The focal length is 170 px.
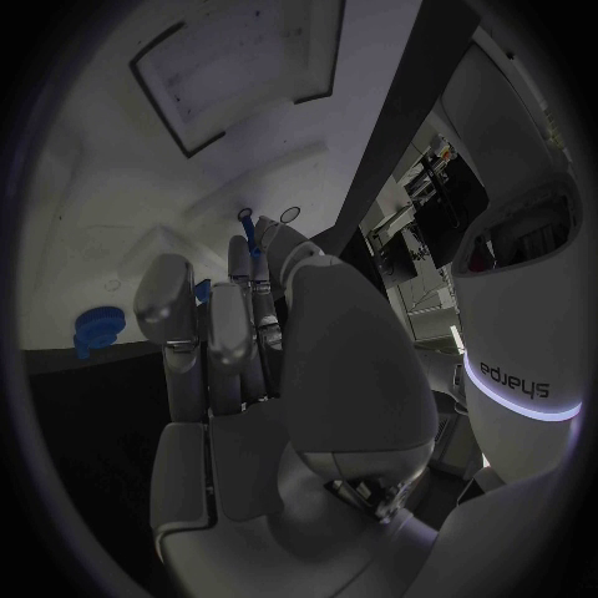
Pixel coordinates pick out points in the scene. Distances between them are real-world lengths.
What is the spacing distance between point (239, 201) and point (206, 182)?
0.028 metres

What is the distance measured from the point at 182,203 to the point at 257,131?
57mm

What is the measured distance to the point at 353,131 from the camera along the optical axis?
104mm

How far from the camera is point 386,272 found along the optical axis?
138.1cm

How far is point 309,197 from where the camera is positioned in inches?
5.87

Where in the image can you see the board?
(148, 186)

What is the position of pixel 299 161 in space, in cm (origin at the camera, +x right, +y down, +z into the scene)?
(0.4, -7.7, 10.3)

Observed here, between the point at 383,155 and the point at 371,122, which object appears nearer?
the point at 371,122

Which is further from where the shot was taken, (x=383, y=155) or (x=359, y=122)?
(x=383, y=155)

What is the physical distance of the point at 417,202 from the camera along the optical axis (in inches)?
82.82

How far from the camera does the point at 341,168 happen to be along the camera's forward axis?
0.142m

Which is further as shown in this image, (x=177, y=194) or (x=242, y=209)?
(x=242, y=209)

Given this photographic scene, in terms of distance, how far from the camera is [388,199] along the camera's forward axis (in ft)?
3.778

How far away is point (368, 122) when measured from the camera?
100mm

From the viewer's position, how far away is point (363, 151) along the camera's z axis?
0.430 feet

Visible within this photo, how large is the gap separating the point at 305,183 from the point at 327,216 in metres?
0.098

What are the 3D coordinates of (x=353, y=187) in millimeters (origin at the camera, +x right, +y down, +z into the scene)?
(73, -111, 184)

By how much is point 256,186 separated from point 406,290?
3.719 m
